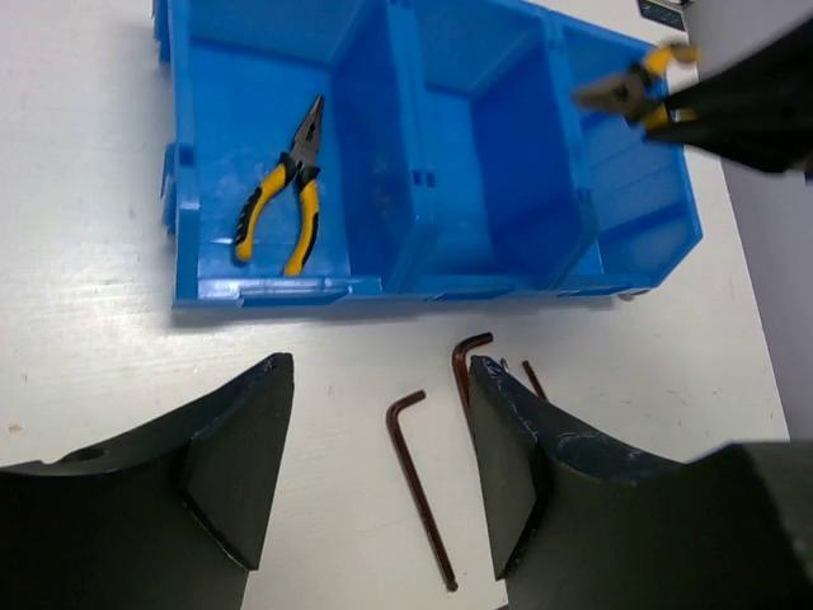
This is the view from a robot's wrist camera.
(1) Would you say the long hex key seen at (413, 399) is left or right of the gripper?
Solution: Right
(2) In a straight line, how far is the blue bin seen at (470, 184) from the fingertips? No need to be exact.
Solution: 377 millimetres
